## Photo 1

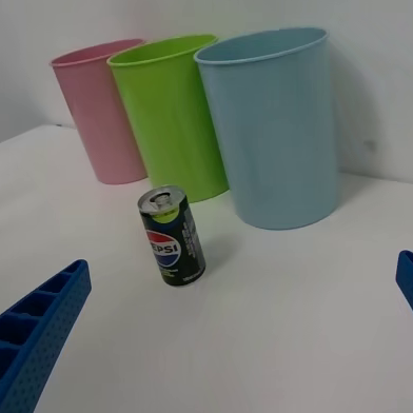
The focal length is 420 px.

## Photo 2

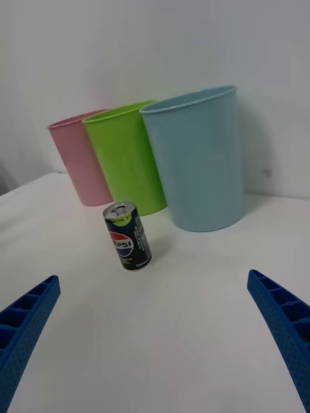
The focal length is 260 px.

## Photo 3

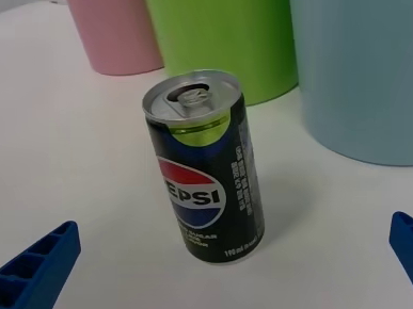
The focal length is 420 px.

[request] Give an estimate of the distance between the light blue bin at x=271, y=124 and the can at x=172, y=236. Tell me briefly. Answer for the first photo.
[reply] Looks like 163 mm.
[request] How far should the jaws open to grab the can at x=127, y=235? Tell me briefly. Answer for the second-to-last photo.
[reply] I'd estimate 51 mm.
